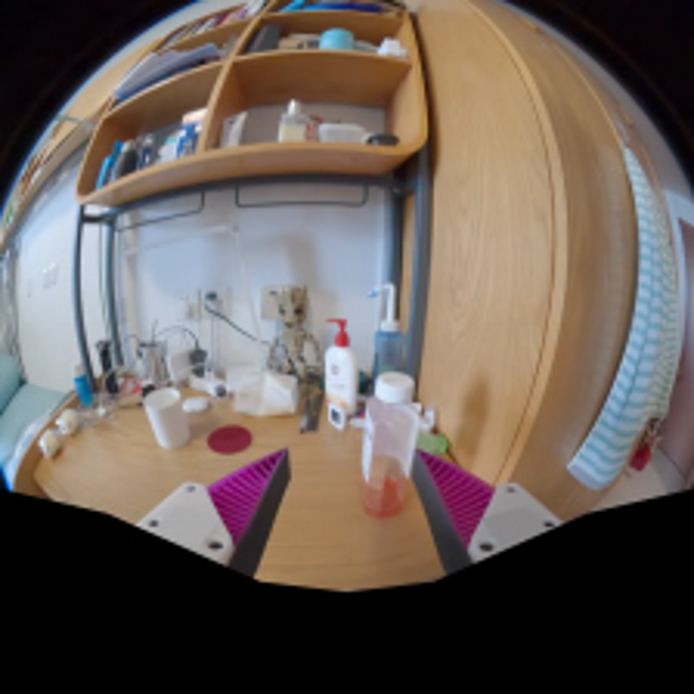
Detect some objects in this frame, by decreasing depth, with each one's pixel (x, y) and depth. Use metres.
1. Groot figurine: [286, 351]; 0.604 m
2. white pump bottle: [342, 370]; 0.504 m
3. green object: [435, 444]; 0.437 m
4. dark red round coaster: [227, 441]; 0.435 m
5. white cup: [165, 413]; 0.368 m
6. clear plastic bottle: [292, 128]; 0.342 m
7. clear plastic bottle: [391, 422]; 0.265 m

